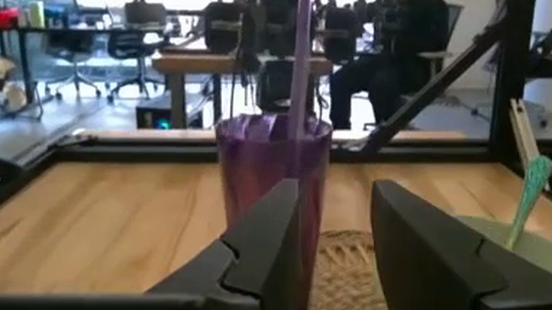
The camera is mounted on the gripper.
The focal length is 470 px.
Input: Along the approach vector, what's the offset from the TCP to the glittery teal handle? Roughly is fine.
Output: 277 millimetres
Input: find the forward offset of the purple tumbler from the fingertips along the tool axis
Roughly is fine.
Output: 206 millimetres
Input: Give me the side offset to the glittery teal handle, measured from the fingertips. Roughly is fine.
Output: Right: 205 millimetres
